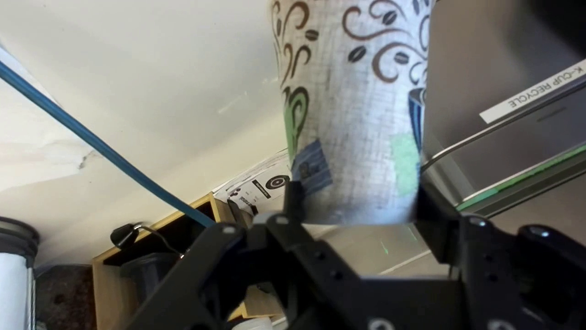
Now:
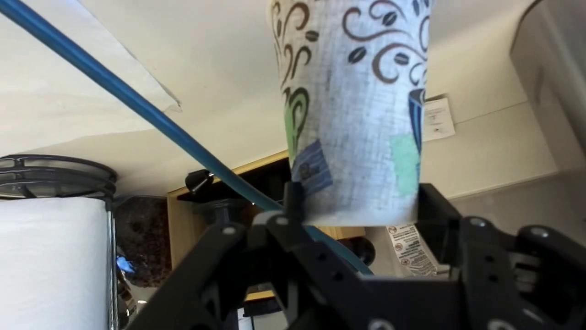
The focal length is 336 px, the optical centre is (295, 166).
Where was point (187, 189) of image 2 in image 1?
[112, 250]
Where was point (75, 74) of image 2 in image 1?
[7, 121]
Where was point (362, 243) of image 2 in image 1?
hidden
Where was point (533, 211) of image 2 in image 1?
hidden
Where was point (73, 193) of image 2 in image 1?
out of view
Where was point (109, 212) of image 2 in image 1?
[29, 269]
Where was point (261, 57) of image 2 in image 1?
[164, 102]
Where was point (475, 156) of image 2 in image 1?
hidden
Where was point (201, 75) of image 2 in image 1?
[117, 120]
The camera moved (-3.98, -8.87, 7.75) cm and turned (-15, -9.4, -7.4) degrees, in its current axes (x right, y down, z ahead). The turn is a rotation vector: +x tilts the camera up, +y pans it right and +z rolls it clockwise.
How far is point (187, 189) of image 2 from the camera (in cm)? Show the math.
Same point in image 1: (112, 250)
Lens distortion: small
With the camera's turn undone = (112, 250) rotated by (15, 9.4, 7.4) degrees = (178, 139)
Parallax in y = 139 - 189 = -50 px
Pixels from centre = 139 - 166 = -27 px
Depth = (focal length * move down - pixels from centre * move ahead) / parallax = (336 * (-8.87) - (-27) * 7.75) / (-50) = (-2980.32 - (-209.25)) / (-50) = -2771.07 / (-50) = 55.4 cm
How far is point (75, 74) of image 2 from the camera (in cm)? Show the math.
Same point in image 1: (7, 121)
Lens distortion: small
With the camera's turn undone = (7, 121) rotated by (15, 9.4, 7.4) degrees = (86, 4)
Parallax in y = 4 - 74 = -70 px
Pixels from centre = 4 - 166 = -162 px
Depth = (focal length * move down - pixels from centre * move ahead) / parallax = (336 * (-8.87) - (-162) * 7.75) / (-70) = (-2980.32 - (-1255.5)) / (-70) = -1724.82 / (-70) = 24.6 cm
